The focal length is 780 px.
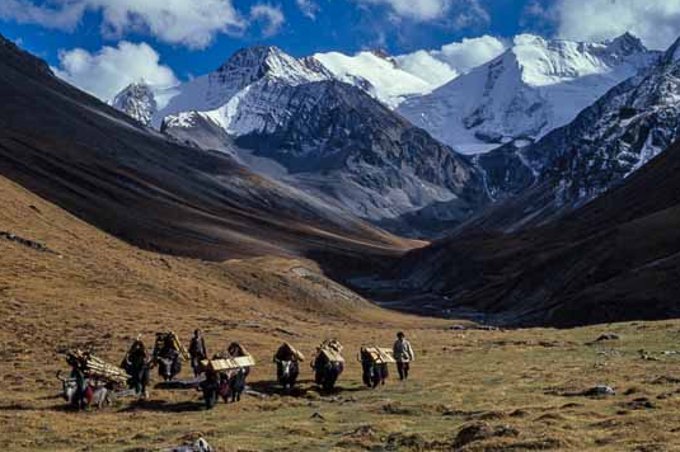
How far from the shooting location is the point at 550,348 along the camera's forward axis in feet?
165

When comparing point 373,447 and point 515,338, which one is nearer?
point 373,447

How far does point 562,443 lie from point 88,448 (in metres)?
13.8

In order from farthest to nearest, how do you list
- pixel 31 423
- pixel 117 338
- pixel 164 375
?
pixel 117 338 > pixel 164 375 > pixel 31 423

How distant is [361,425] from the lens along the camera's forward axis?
2554 centimetres

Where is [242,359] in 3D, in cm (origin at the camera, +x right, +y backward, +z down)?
(-407, -3277, 558)

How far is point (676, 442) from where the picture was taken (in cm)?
1932

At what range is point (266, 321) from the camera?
69858 millimetres

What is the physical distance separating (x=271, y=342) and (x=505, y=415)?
30564 mm

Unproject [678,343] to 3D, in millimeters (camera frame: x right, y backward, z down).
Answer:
(19614, -45179, 6823)

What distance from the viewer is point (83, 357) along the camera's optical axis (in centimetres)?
2994

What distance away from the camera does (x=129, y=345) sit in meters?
44.9

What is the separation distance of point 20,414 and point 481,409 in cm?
1631

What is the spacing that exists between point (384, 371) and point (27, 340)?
69.8 ft

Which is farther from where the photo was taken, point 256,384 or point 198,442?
point 256,384

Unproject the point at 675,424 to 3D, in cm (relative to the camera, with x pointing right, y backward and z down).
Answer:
(939, -2182, 557)

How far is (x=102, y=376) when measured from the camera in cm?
3140

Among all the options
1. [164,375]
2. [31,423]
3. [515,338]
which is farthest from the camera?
[515,338]

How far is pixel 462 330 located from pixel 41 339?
148 feet

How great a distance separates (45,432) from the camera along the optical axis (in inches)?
1021

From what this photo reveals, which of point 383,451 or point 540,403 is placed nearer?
point 383,451

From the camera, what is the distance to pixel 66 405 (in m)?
30.4

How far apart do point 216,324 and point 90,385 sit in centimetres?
2980
